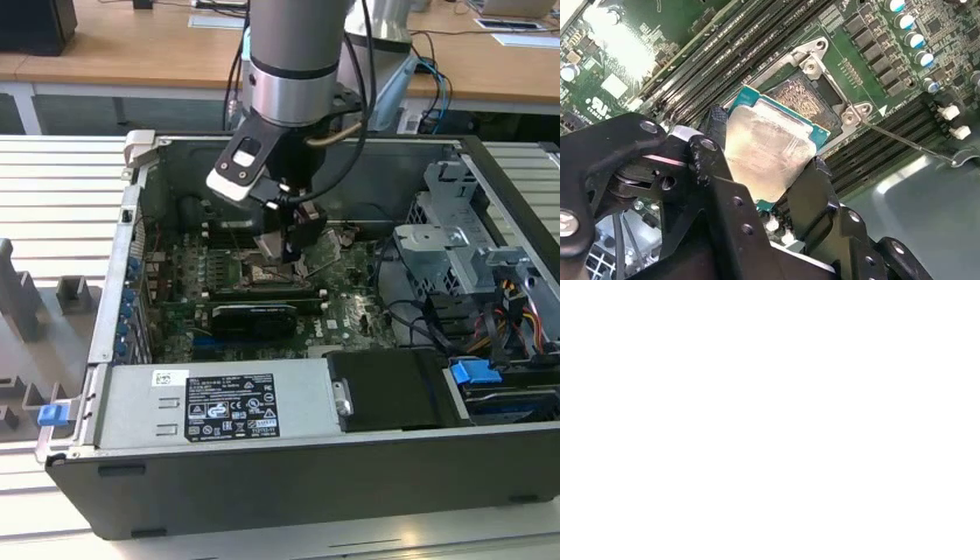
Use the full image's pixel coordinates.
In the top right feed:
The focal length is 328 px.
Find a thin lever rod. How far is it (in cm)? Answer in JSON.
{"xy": [900, 137], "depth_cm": 23.2}
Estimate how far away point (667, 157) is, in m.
0.11
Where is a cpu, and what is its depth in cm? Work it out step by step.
Pixel: (768, 149)
Edges: (726, 130), (800, 172)
Size in the image = √((800 − 726)² + (172 − 130)²) = 85 px
Actual size ≈ 4.0 cm
Depth = focal length × actual size ÷ size in the image = 328 × 4.0 ÷ 85 = 15.4 cm
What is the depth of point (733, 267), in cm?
6.7
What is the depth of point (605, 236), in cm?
29.9
